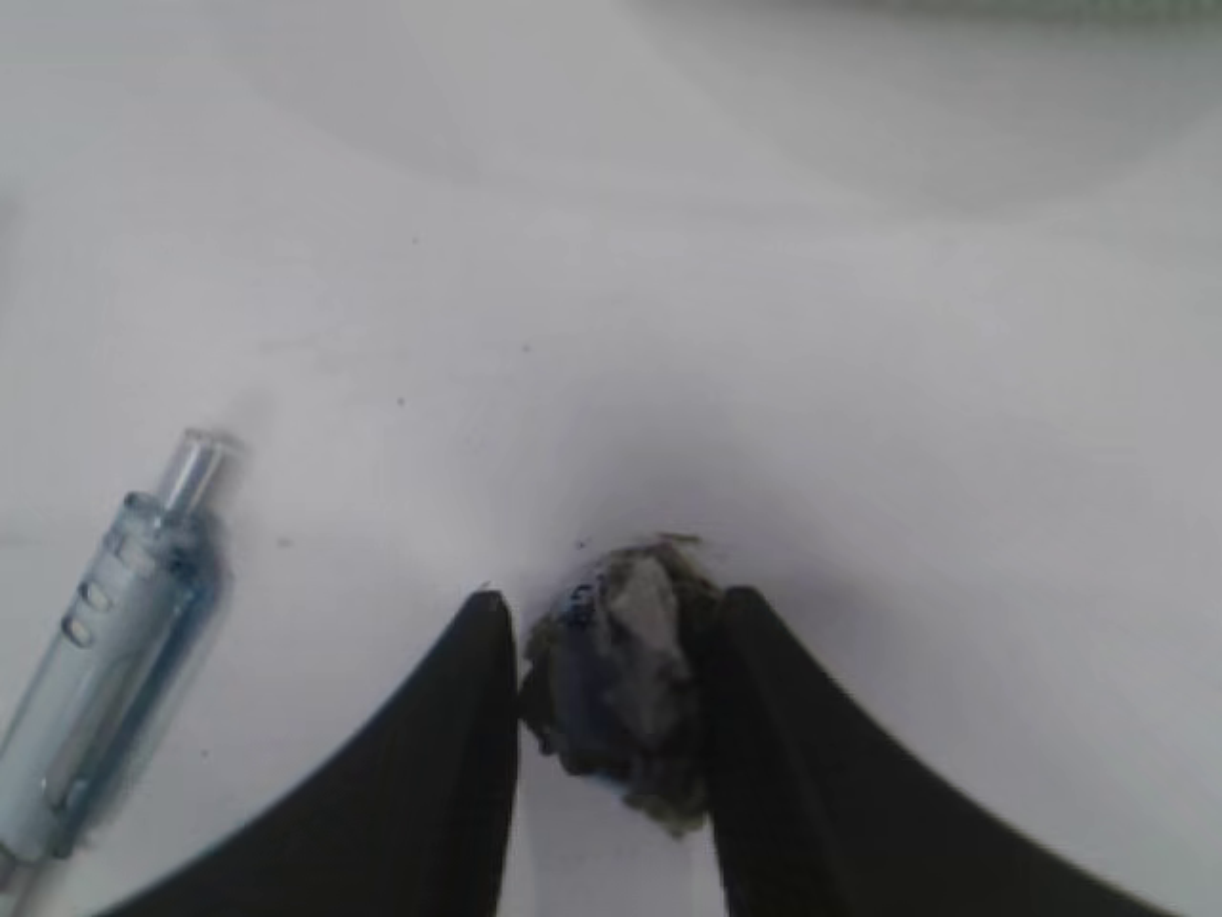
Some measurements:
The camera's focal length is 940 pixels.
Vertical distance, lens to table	0.133 m
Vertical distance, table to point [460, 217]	0.000 m
